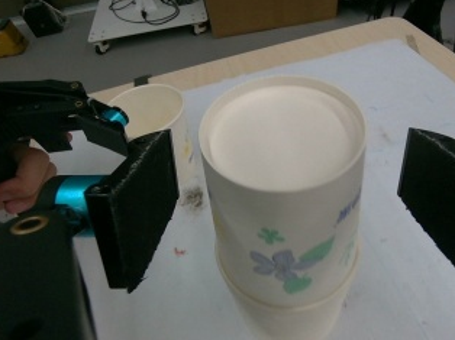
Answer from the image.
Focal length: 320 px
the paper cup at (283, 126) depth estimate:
10.6 cm
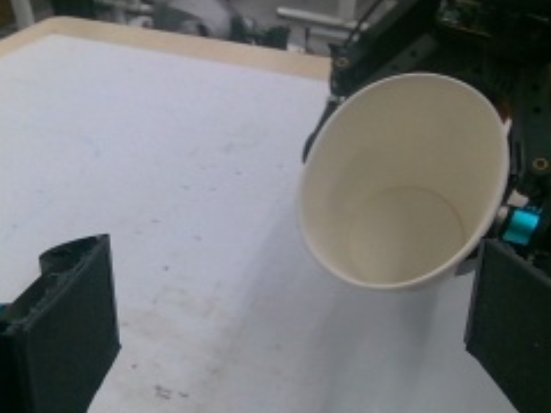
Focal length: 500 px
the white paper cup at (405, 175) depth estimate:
18.6 cm
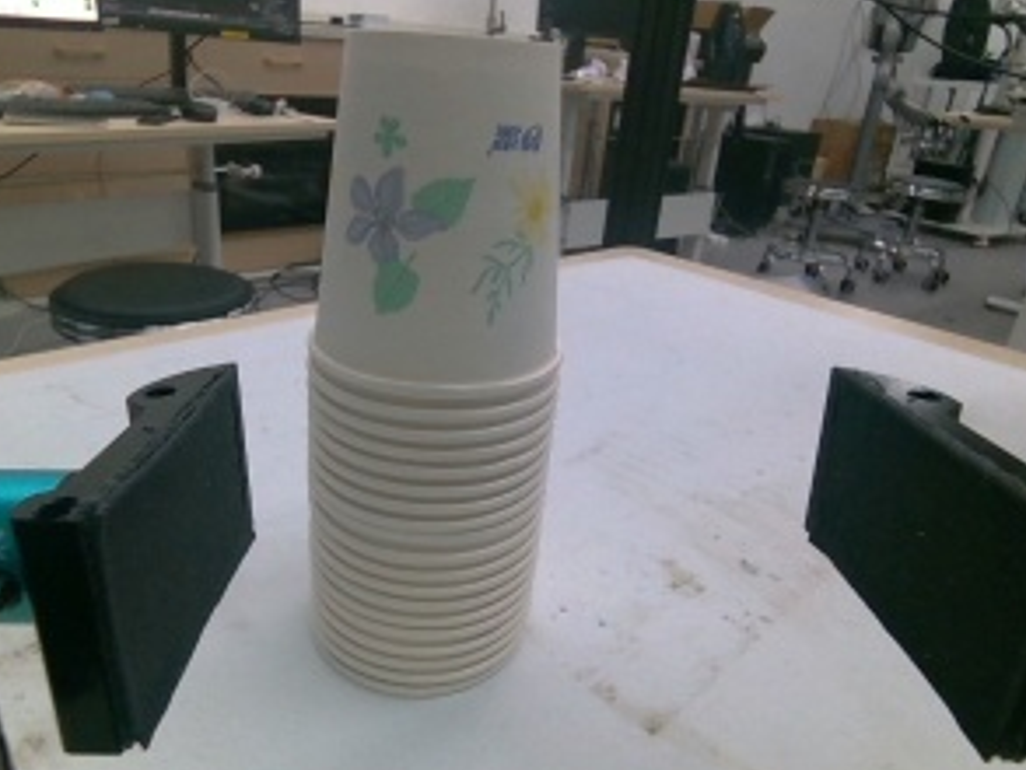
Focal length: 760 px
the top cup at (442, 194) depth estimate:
17.3 cm
